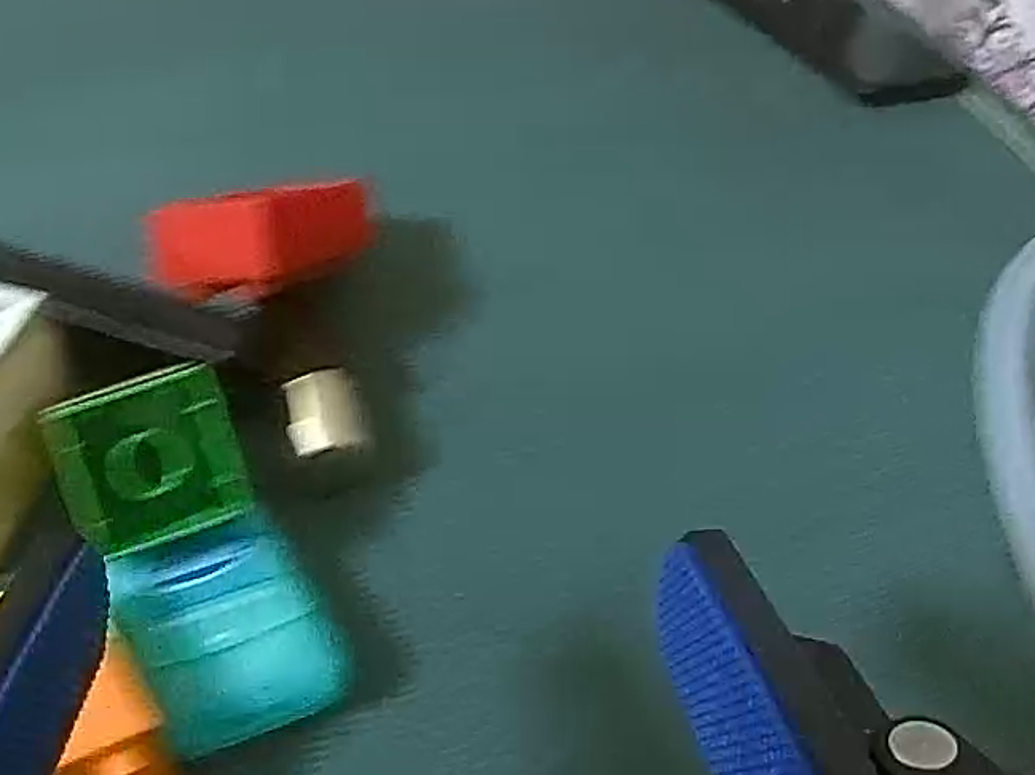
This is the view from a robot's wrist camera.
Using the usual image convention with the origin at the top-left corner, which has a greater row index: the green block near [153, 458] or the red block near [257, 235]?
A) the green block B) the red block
A
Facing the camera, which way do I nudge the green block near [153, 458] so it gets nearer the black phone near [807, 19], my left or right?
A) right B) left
B
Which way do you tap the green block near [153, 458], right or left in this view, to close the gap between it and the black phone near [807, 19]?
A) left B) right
B
